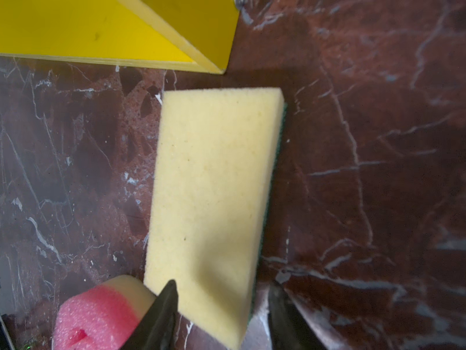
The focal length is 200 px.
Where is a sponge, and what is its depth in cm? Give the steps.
Pixel: (218, 127)
Edge pixels: (187, 317), (226, 89)
Apparent size = √((226 - 187)² + (317 - 89)²) = 231 px
Actual size ≈ 11.2 cm
Distance from the camera = focal length · actual size / apparent size = 200 · 11.2 / 231 = 9.7 cm
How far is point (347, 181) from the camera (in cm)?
8.7
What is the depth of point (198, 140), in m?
0.101
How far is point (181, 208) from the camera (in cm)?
10.7
